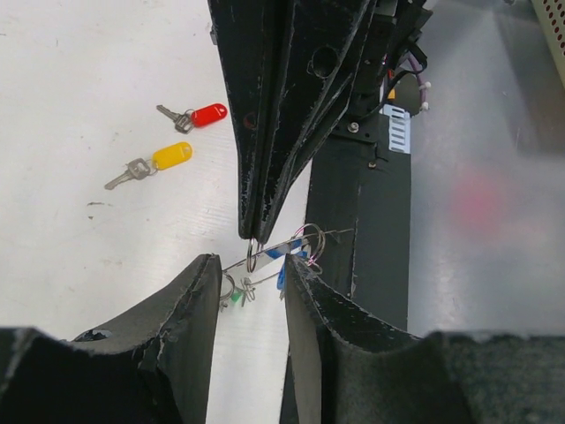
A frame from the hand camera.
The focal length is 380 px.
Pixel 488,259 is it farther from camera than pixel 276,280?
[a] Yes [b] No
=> [a]
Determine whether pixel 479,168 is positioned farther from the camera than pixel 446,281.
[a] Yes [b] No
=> [a]
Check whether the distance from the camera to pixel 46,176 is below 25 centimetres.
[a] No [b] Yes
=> [a]
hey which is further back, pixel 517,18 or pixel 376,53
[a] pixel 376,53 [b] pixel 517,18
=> [b]
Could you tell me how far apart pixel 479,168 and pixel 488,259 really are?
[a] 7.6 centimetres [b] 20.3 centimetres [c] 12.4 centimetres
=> [c]
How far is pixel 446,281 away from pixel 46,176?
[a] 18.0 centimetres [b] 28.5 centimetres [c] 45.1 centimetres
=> [c]
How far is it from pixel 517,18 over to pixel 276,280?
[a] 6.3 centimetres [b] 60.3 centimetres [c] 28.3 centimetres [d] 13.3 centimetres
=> [b]
